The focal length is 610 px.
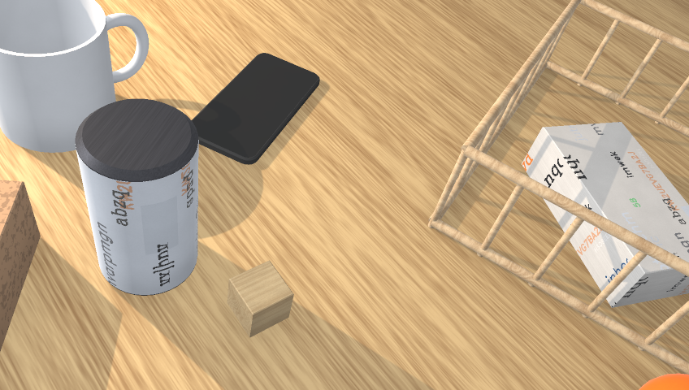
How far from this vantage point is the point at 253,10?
0.66 meters

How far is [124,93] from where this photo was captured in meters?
0.54

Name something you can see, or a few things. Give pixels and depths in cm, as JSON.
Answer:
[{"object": "phone", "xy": [254, 108], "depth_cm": 54.1}, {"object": "box", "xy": [619, 196], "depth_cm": 49.1}, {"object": "can", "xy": [141, 192], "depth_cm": 32.9}, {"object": "mug", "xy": [60, 79], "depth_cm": 43.0}]

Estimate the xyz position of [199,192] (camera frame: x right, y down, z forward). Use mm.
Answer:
(-114, -2, 477)

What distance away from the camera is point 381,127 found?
568 millimetres

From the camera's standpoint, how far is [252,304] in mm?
384

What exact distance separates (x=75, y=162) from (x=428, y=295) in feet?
0.96

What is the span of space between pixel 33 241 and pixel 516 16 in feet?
1.98

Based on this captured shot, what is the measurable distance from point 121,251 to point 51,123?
5.88 inches

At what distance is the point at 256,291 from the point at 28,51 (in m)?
0.29

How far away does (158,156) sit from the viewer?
12.99 inches

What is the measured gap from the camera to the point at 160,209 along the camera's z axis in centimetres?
34.5

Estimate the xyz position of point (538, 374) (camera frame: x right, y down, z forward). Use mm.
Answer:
(136, 126, 424)

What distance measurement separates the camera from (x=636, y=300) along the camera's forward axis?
477 millimetres

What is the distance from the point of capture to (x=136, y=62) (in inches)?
20.24

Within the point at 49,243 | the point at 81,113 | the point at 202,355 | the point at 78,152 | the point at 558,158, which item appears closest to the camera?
the point at 78,152

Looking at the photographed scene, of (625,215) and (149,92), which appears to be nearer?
(625,215)

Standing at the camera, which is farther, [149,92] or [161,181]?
[149,92]
